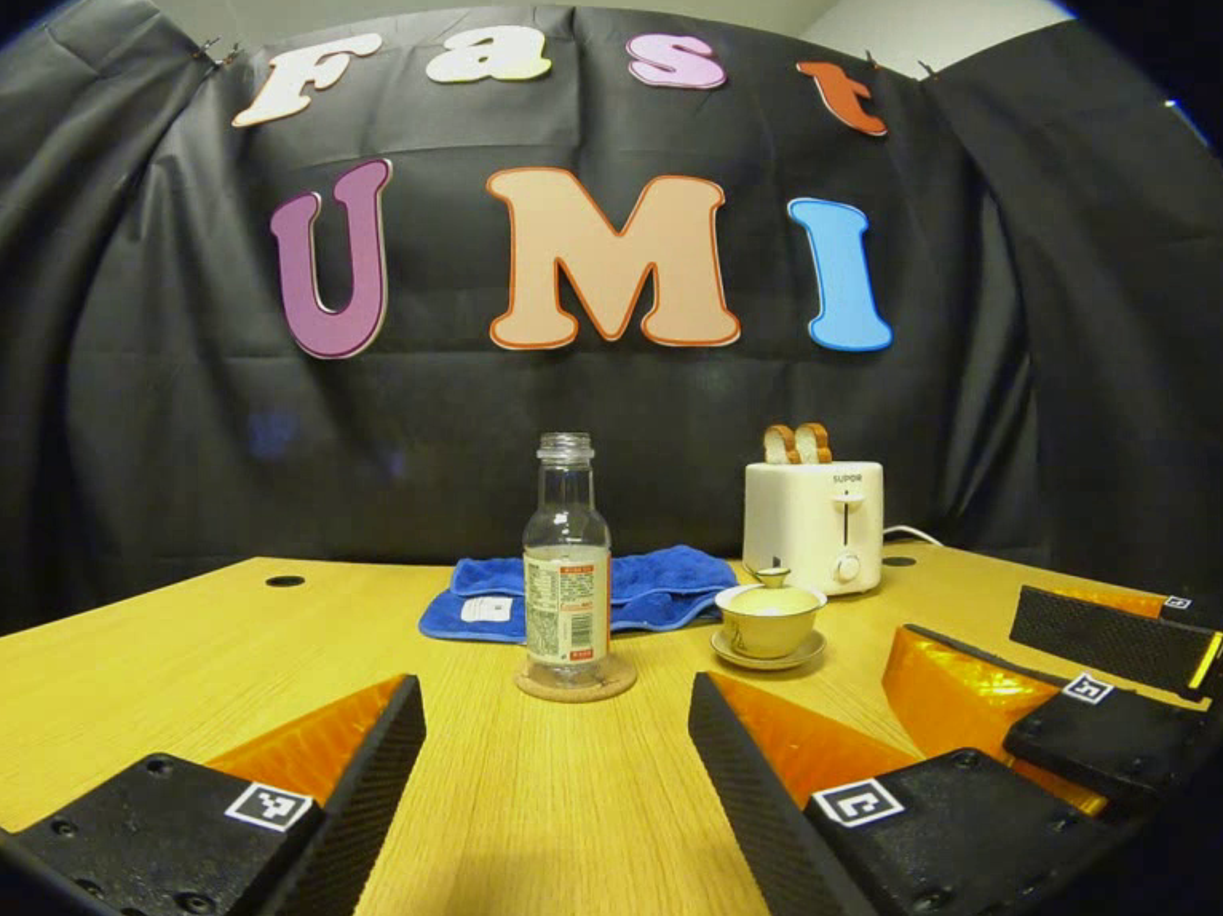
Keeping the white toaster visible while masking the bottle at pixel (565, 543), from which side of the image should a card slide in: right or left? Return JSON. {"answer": "left"}
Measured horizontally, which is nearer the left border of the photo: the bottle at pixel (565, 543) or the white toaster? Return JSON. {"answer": "the bottle"}
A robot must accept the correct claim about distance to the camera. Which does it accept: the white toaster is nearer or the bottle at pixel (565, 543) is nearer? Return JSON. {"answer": "the bottle is nearer"}
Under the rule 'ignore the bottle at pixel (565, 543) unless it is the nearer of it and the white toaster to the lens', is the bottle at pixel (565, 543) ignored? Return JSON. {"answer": "no"}
